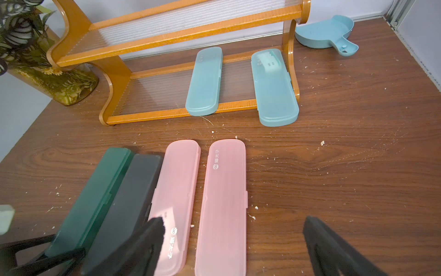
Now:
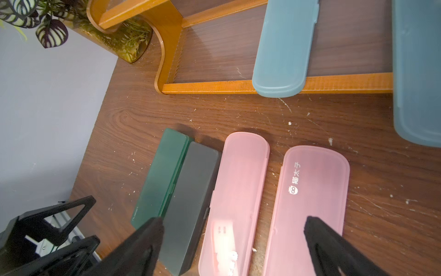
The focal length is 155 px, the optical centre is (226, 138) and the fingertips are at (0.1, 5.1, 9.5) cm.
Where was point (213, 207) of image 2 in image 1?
[154, 202]
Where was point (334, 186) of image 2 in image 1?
[239, 158]
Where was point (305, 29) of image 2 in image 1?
[214, 79]
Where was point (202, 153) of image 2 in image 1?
[146, 159]
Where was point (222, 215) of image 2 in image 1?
[163, 205]
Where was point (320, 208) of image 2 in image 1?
[232, 172]
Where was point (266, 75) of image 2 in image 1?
[194, 102]
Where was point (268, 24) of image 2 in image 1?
[194, 76]
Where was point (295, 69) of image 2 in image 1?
[210, 97]
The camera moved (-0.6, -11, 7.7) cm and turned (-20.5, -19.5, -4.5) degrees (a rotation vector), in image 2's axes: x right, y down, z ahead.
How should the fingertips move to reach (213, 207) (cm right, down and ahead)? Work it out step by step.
In image 1: (154, 202)
Lens distortion: small
Corrected for the turn = (154, 202) rotated by (20.5, 19.5, 4.5) degrees = (212, 137)
Parallax in y = 137 − 207 = -70 px
Pixels from centre = 137 − 138 = -1 px
Depth = (focal length × move down − pixels from centre × move ahead) / parallax = (155 × (-11) − (-1) × 7.7) / (-70) = (-1705 − (-7.7)) / (-70) = -1697.3 / (-70) = 24.2 cm
Right of the camera ≈ -2.1 cm
Down from the camera ≈ 10.0 cm
From the fingertips = (right, down, depth) − fingertips = (-2.1, 10.0, 24.2) − (0.1, 5.1, 9.5) = (-2.2, 4.9, 14.7) cm
Between the fingers? no
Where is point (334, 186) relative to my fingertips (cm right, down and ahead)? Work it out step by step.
In image 1: (239, 158)
Lens distortion: small
Corrected for the turn = (239, 158) rotated by (20.5, 19.5, 4.5) degrees = (298, 104)
Parallax in y = 104 − 186 = -82 px
Pixels from centre = 104 − 138 = -34 px
Depth = (focal length × move down − pixels from centre × move ahead) / parallax = (155 × (-11) − (-34) × 7.7) / (-82) = (-1705 − (-261.8)) / (-82) = -1443.2 / (-82) = 17.6 cm
Right of the camera ≈ 12.2 cm
Down from the camera ≈ 5.1 cm
From the fingertips = (right, down, depth) − fingertips = (12.2, 5.1, 17.6) − (0.1, 5.1, 9.5) = (12.1, 0.0, 8.1) cm
Between the fingers? no
